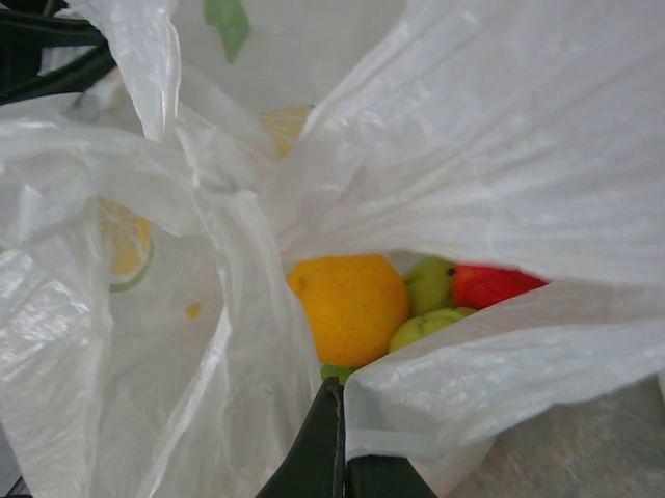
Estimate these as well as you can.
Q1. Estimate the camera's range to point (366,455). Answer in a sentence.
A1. It's roughly 0.061 metres from the lens.

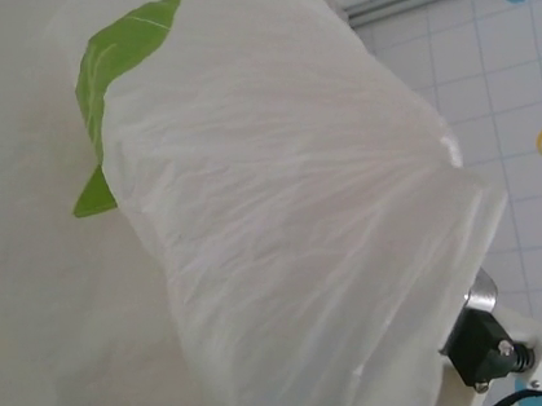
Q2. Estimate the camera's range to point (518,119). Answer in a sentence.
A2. It's roughly 0.785 metres from the lens.

